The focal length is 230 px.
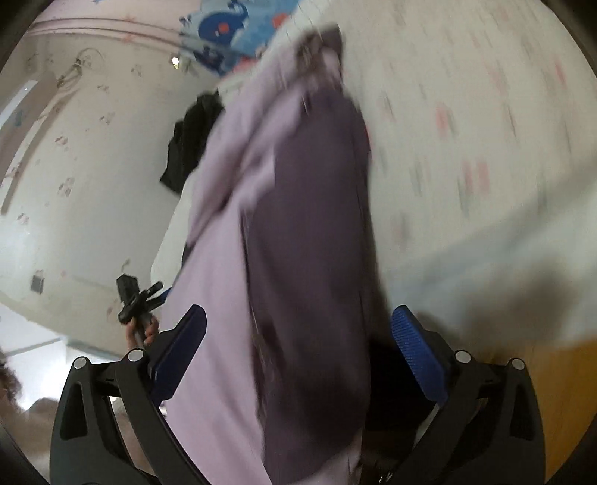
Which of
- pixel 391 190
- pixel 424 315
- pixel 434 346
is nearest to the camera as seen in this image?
pixel 434 346

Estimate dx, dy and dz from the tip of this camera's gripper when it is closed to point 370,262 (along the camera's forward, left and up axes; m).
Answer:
(0.031, -0.050, 0.022)

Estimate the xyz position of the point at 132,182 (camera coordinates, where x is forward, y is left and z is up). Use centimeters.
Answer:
(101.6, 92.8, 33.8)

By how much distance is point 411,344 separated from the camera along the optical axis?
0.09 meters

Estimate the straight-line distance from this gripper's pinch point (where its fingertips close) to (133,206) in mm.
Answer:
1277

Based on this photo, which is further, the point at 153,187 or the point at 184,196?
the point at 153,187

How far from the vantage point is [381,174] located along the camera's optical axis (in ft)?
0.54

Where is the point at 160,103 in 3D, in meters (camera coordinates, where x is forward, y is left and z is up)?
(1.127, 0.920, 0.926)

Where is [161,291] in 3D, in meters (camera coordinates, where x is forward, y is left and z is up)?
(0.652, 0.450, -0.160)

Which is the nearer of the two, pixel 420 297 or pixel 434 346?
pixel 434 346

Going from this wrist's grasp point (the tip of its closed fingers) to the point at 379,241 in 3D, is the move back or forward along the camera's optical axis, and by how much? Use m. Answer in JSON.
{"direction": "forward", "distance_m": 0.027}

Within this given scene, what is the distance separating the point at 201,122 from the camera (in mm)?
900

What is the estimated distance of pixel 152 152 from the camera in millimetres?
1095

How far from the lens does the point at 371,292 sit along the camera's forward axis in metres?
0.15

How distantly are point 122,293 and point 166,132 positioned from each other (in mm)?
1129

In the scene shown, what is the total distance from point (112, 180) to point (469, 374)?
1.47 m

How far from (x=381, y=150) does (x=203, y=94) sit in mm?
1111

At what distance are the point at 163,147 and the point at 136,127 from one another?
266 millimetres

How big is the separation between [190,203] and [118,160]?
735mm

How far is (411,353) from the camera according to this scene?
8.7 cm

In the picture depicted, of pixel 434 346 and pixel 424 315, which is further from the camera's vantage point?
pixel 424 315

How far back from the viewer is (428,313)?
0.11 m

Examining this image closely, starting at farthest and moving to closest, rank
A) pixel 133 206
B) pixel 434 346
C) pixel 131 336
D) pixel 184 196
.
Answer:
pixel 133 206, pixel 184 196, pixel 131 336, pixel 434 346

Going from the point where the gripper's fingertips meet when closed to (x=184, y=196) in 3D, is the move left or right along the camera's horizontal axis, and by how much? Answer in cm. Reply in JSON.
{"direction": "left", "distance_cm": 46.2}

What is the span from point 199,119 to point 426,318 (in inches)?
44.05

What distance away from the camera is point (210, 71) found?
1.06 m

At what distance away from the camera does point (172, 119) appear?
117.2 cm
